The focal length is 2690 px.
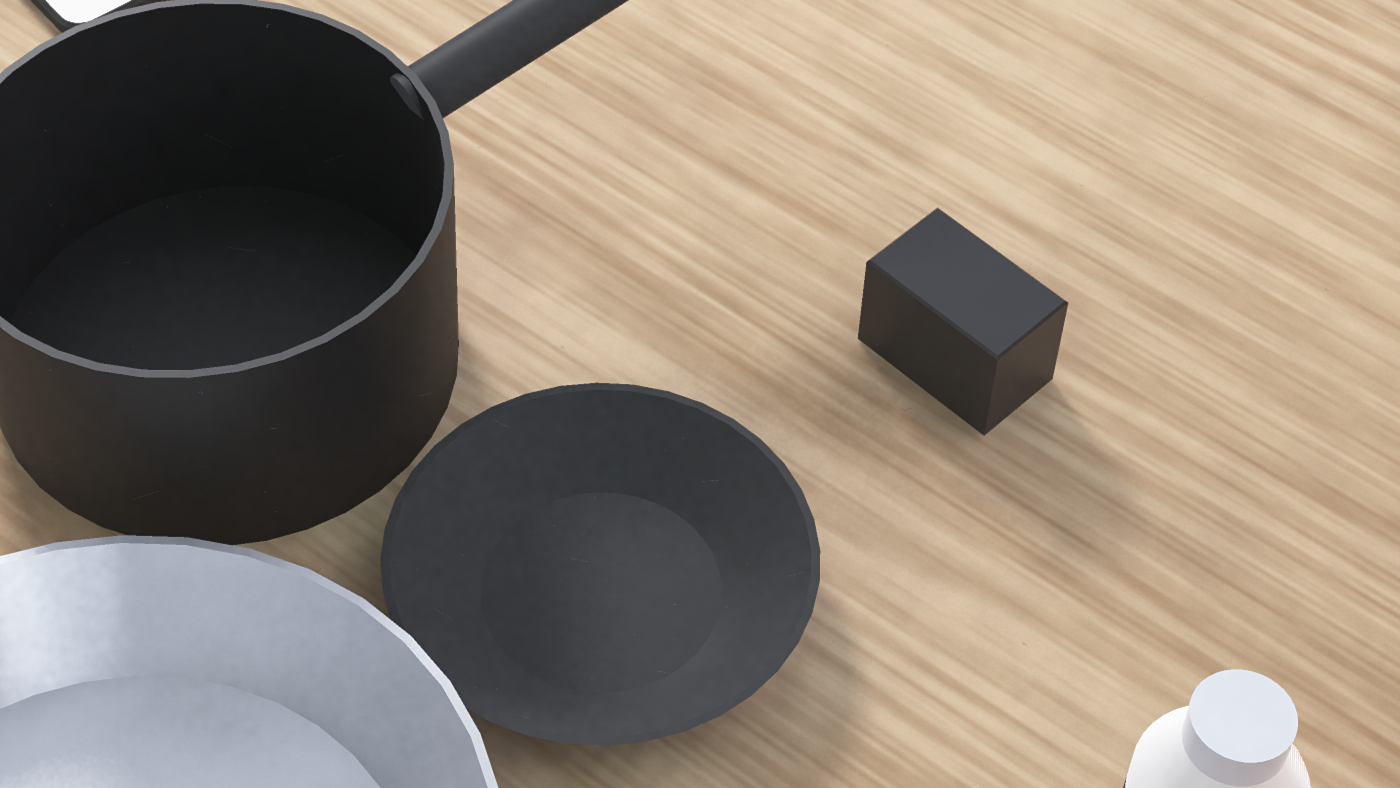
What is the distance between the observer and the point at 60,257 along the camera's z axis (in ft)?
3.227

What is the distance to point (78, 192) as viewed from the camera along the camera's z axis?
0.976 metres

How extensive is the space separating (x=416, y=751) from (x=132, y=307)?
8.93 inches

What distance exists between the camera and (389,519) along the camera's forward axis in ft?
2.921

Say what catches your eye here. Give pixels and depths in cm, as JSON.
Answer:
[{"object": "plate", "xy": [602, 563], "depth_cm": 90.6}]

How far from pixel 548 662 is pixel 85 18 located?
349 mm

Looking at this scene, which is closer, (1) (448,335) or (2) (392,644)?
(2) (392,644)

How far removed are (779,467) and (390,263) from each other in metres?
0.176

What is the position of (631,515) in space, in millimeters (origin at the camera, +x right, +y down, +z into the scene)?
(-23, 41, 919)

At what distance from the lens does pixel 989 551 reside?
918 millimetres

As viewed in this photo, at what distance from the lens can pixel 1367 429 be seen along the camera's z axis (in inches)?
37.61

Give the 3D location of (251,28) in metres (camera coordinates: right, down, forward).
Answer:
(-0.158, -0.128, 0.946)

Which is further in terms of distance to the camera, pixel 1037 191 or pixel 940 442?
pixel 1037 191

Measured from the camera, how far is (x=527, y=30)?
927 millimetres

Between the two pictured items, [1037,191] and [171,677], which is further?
[1037,191]

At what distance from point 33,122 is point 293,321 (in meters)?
0.114

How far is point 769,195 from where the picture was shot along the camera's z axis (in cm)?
101.7

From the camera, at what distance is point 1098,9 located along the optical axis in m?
1.084
